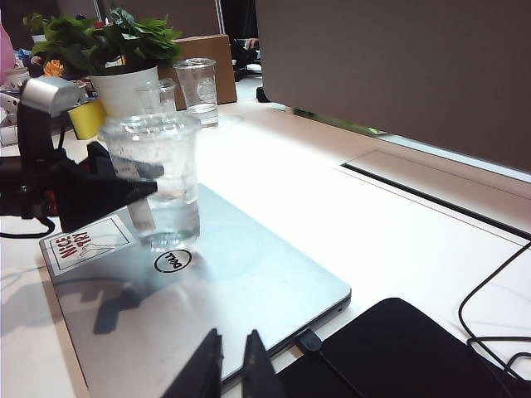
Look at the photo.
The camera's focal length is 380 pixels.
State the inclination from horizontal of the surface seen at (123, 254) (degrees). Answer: 1
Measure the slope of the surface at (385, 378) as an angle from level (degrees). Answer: 1
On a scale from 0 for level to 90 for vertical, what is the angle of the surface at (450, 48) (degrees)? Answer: 86
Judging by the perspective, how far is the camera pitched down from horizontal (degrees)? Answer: 29
